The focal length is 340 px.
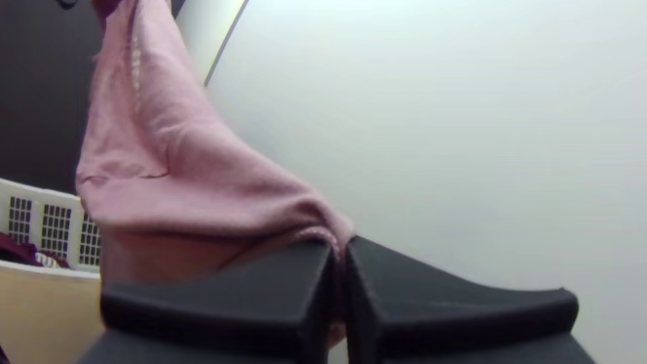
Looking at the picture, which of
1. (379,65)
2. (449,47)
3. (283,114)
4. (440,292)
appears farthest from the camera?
(283,114)

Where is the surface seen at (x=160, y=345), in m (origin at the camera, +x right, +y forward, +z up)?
(-0.023, 0.039, -0.023)

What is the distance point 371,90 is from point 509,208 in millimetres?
350

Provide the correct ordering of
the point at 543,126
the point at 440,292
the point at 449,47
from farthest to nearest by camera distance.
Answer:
the point at 449,47, the point at 543,126, the point at 440,292

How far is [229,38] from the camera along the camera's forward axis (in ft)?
3.198

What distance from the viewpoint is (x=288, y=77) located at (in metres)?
0.788

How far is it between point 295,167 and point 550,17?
603 mm

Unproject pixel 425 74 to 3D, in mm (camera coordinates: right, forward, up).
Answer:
(190, 583, 199)

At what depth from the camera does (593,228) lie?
38.1 centimetres

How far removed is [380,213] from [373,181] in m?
0.062

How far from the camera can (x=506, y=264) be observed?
46.2cm

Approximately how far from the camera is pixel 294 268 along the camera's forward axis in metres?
0.070

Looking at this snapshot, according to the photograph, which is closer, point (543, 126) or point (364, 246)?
point (364, 246)

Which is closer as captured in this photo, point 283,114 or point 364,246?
point 364,246

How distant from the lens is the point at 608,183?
37.1 centimetres

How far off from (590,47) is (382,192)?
46.6 centimetres

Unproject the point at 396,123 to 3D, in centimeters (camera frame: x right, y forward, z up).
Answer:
(13.4, 60.6, 10.8)

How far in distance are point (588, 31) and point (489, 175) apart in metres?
0.320

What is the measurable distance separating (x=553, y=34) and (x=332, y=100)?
1.534ft

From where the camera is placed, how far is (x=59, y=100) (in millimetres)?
1188

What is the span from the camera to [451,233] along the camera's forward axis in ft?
1.712

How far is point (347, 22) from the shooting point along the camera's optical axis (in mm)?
711

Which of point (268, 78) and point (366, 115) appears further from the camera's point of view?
point (268, 78)
